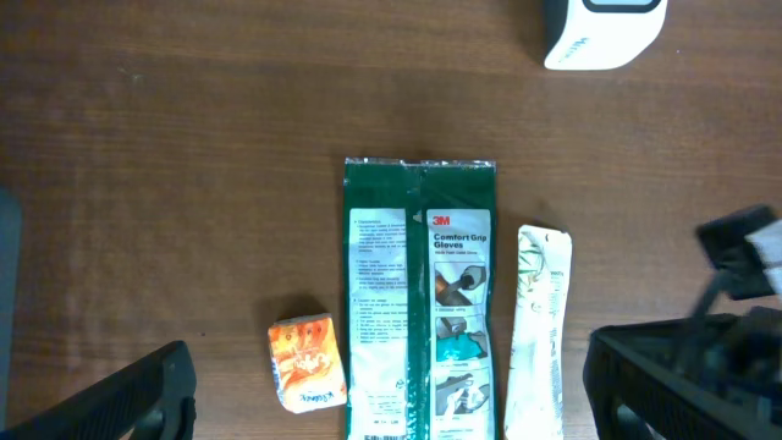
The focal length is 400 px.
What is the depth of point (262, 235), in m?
0.354
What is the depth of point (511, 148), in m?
0.384
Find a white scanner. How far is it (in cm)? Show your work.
Location: (601, 31)
Endpoints: (548, 34), (657, 34)
Size in the image = 657 − 548 = 109 px
Real size ≈ 9.1 cm
Depth = focal length × real size / size in the image = 400 × 9.1 / 109 = 33.4 cm
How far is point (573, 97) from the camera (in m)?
0.394
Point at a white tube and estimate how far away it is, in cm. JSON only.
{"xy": [533, 407], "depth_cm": 36.5}
